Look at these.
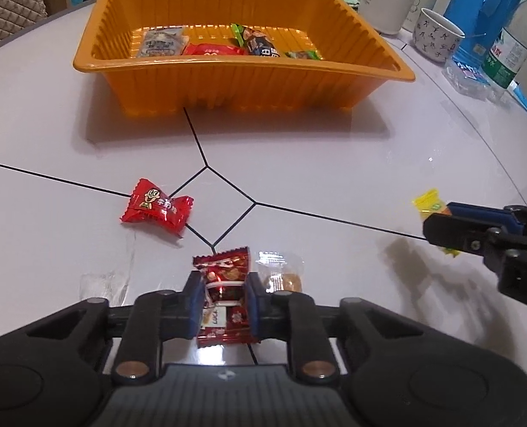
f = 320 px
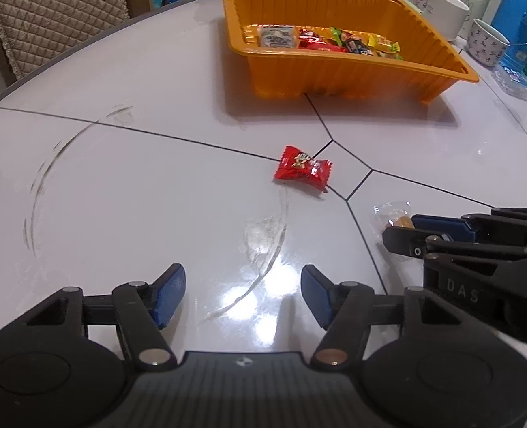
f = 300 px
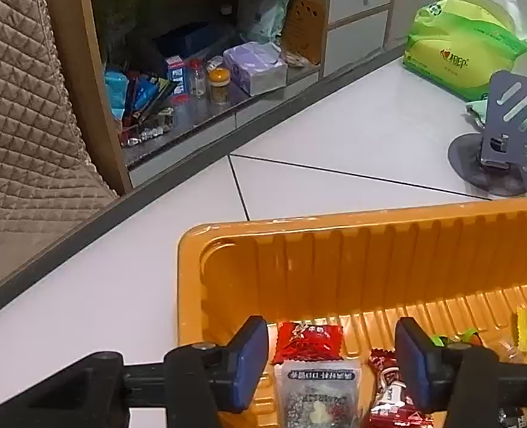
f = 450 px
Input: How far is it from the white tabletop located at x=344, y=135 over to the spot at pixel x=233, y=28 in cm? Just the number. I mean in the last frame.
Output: 84.1
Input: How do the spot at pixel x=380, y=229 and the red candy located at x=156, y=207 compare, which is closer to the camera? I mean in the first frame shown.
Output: red candy located at x=156, y=207
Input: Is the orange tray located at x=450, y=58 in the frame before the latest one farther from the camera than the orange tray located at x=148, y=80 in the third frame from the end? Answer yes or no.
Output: Yes.
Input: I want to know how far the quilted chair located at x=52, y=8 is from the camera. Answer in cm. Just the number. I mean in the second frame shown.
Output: 57.6
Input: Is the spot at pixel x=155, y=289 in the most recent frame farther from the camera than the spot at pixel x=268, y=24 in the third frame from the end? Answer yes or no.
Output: No.
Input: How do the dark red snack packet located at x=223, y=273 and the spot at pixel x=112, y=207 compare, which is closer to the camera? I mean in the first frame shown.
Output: dark red snack packet located at x=223, y=273
